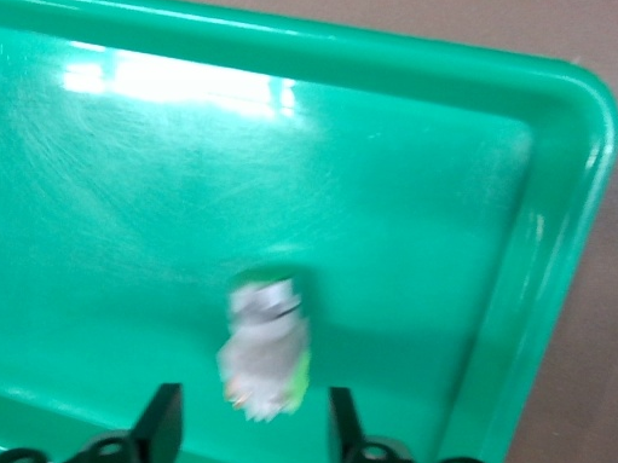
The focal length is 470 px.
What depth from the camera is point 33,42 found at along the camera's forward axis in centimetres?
22.5

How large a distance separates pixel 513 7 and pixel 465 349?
0.499ft

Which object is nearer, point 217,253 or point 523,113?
point 523,113

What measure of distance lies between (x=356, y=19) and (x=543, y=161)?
100 mm

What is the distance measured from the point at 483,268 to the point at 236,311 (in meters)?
0.117

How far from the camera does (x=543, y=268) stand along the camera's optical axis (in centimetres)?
19.8

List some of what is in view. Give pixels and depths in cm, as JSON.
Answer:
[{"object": "tray", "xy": [38, 151], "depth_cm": 23.7}, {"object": "grey-white green button", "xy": [269, 351], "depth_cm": 21.4}]

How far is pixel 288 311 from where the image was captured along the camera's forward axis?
230 mm

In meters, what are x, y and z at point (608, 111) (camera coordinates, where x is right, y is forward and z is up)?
(0.109, 0.177, 0.043)

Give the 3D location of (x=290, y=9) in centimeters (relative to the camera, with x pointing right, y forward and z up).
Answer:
(-0.8, 20.9, 9.7)

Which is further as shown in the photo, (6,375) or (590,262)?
(6,375)

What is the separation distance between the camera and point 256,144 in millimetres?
222

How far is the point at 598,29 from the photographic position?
0.197 m

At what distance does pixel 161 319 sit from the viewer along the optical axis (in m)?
0.248

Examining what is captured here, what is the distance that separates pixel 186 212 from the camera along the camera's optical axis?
0.767ft

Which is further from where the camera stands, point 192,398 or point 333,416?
point 192,398

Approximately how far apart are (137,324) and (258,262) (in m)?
0.079

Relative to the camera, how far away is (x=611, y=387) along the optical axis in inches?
8.91
